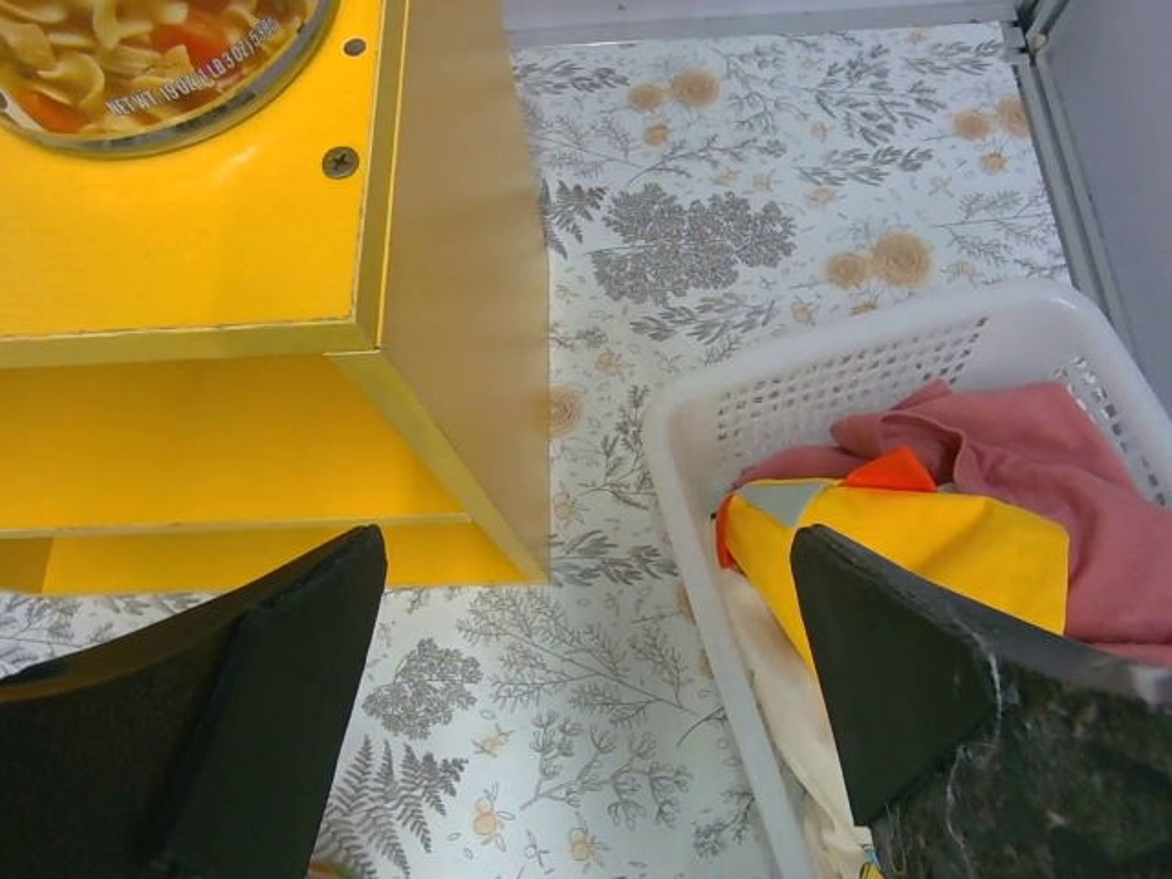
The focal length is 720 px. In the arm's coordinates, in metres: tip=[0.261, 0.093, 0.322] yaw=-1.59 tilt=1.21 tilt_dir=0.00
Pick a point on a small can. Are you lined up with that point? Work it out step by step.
Small can: at (103, 77)
Going straight down, the gripper lands at: (626, 645)
Error right in the image: about -0.086 m
Error up in the image: about 0.075 m
Image right, in the arm's axes = (cos(yaw), sin(yaw)) = (cos(-1.59), sin(-1.59)) = (-0.019, -1.000)
Image up, in the arm's axes = (-sin(yaw), cos(yaw)) = (1.000, -0.019)
Move = error right * image right + error up * image up = -0.086 * (-0.019, -1.000) + 0.075 * (1.000, -0.019) = (0.077, 0.085) m
Goal = tip + move = (0.261, 0.093) + (0.077, 0.085) = (0.338, 0.178) m
Length of the move = sqrt(0.077^2 + 0.085^2) = 0.115 m
Lined up (within 0.02 m)? 0.115 >= 0.02, so no
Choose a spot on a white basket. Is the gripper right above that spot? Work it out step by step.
White basket: at (1011, 334)
Going straight down, the gripper lands at: (626, 645)
Error right in the image: about 0.230 m
Error up in the image: about 0.168 m
Image right, in the arm's axes = (cos(yaw), sin(yaw)) = (cos(-1.59), sin(-1.59)) = (-0.019, -1.000)
Image up, in the arm's axes = (-sin(yaw), cos(yaw)) = (1.000, -0.019)
Move = error right * image right + error up * image up = 0.230 * (-0.019, -1.000) + 0.168 * (1.000, -0.019) = (0.164, -0.233) m
Goal = tip + move = (0.261, 0.093) + (0.164, -0.233) = (0.425, -0.140) m
Length of the move = sqrt(0.164^2 + (-0.233)^2) = 0.285 m
Lined up (within 0.02 m)? 0.285 >= 0.02, so no
